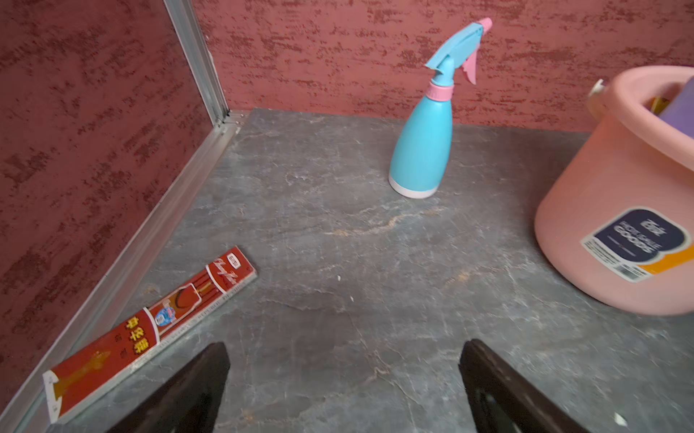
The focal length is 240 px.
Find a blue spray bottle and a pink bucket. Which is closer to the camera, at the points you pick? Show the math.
Blue spray bottle: at (423, 148), depth ≈ 32.9 cm
Pink bucket: at (615, 212), depth ≈ 22.9 cm
Compare the depths: 22.9 < 32.9
Closer to the camera: pink bucket
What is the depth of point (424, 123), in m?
0.315
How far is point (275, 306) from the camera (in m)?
0.279
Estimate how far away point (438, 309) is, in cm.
28.2
